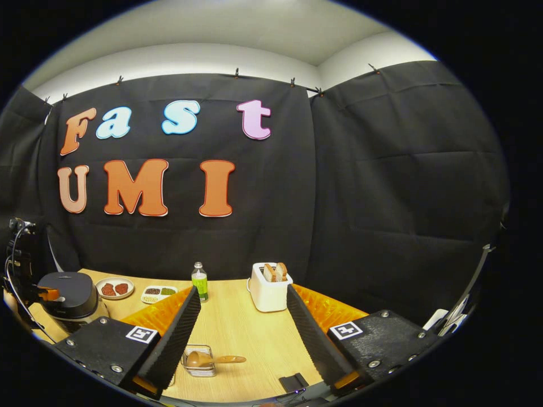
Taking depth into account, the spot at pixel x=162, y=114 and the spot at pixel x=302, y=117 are 80 cm apart.
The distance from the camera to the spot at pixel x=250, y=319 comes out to 51 cm.
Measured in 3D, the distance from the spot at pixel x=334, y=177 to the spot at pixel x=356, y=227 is 33 cm.
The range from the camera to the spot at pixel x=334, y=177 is 94 cm.
